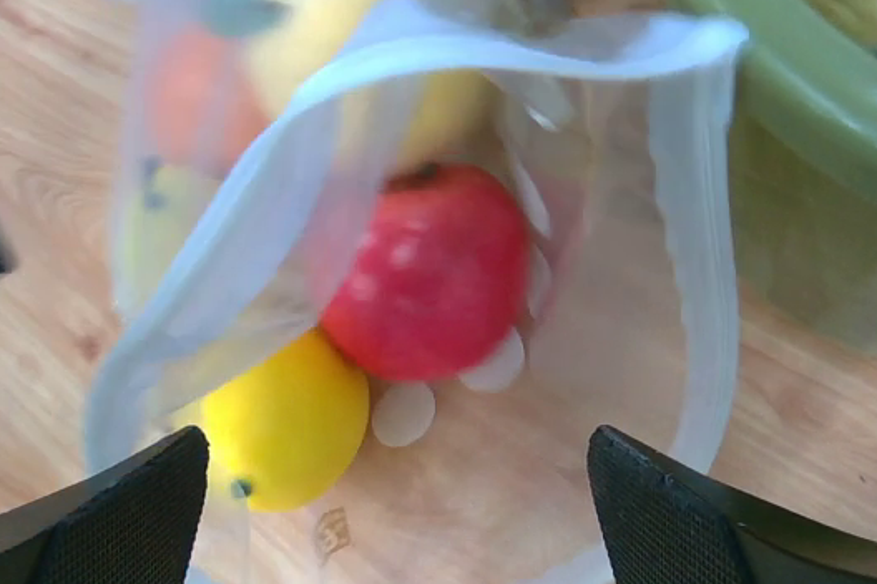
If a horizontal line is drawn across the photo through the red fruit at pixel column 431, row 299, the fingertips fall below it.
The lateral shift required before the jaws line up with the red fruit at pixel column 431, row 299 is 10 mm right.
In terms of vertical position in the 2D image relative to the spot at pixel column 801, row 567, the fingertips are further up.
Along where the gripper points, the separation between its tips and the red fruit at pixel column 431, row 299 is 69 mm.
